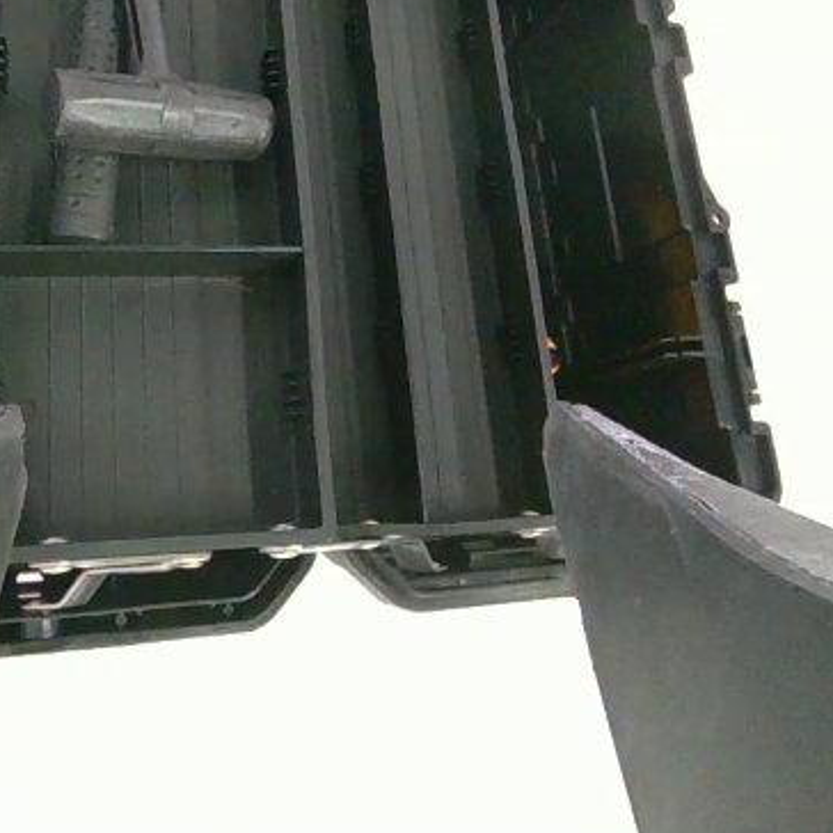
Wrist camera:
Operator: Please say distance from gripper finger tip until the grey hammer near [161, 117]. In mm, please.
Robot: 146 millimetres
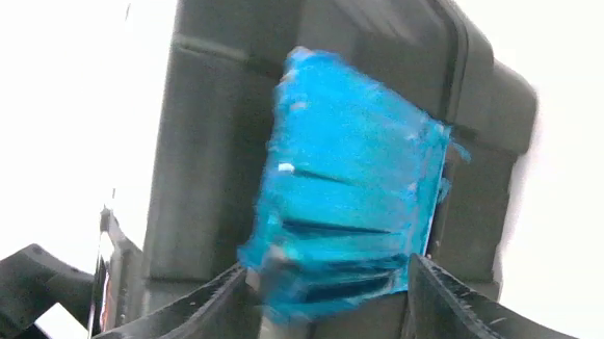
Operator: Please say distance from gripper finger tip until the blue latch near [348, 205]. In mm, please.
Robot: 22 millimetres
